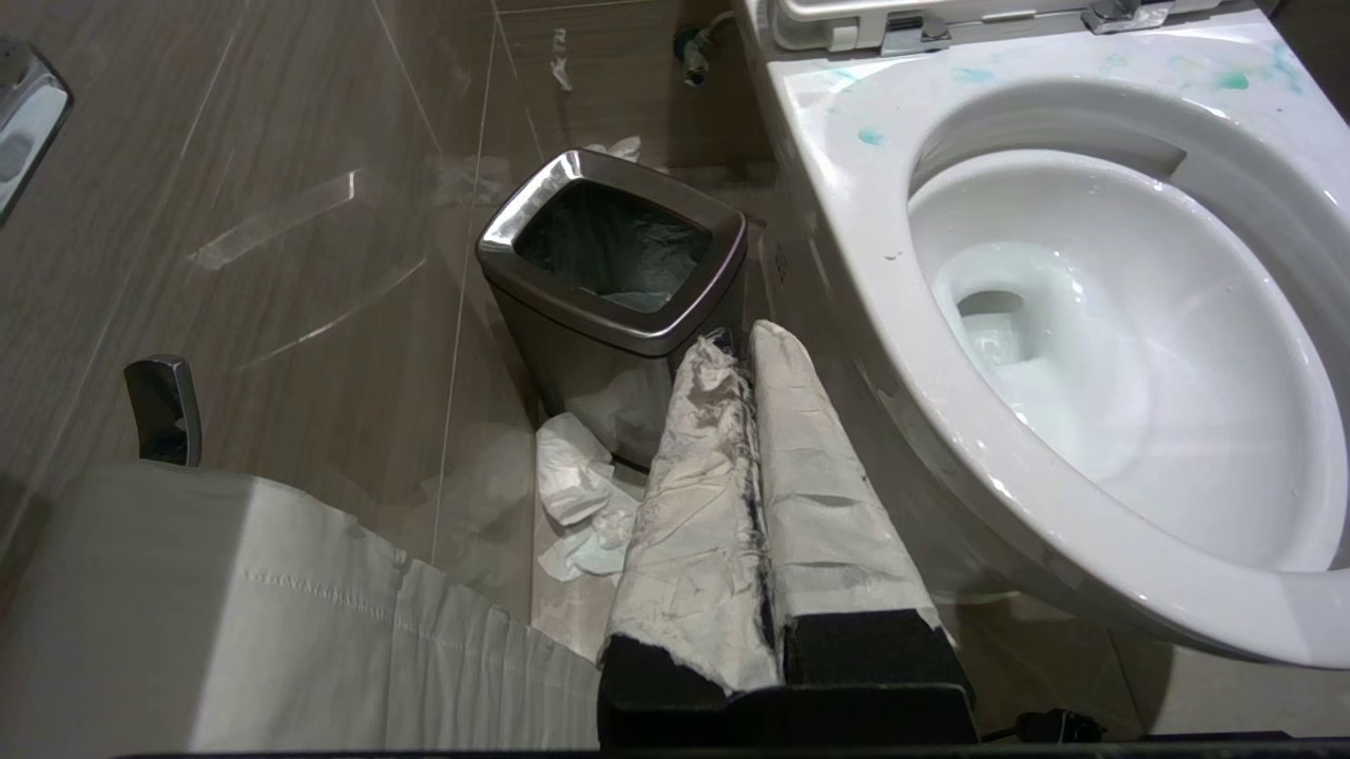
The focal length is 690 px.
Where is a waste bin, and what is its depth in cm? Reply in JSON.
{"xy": [612, 249], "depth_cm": 76.2}
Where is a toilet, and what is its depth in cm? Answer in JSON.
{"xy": [1057, 246], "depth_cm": 61.2}
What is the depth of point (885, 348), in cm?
42.5
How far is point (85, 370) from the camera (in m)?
0.233
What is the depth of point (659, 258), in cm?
74.4
